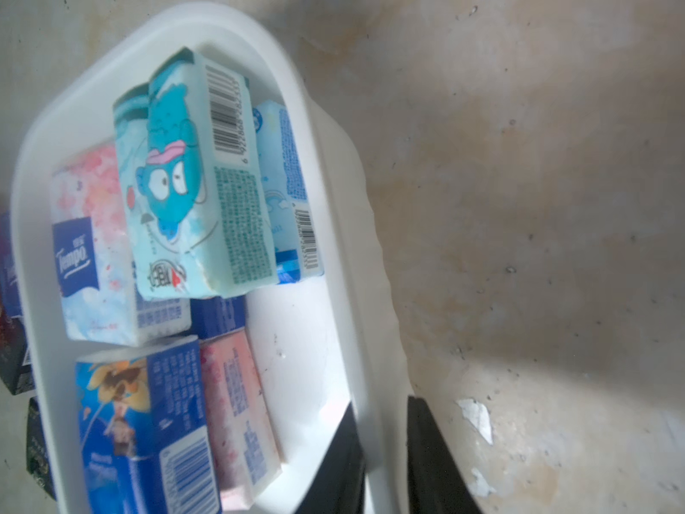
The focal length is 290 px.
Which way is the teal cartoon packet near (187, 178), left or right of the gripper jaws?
Should be left.
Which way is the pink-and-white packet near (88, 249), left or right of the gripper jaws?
Should be left.
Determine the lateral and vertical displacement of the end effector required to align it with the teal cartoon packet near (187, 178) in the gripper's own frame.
Move 59 millimeters left and 67 millimeters up.
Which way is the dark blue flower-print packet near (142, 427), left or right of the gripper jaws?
Should be left.
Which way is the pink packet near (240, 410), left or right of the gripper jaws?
Should be left.
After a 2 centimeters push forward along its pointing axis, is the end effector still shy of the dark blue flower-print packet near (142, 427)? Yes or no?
No.
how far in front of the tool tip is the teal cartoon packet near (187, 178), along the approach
Around 25 millimeters to go.
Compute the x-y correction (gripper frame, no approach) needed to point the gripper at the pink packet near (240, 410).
It's 69 millimeters left and 45 millimeters down.
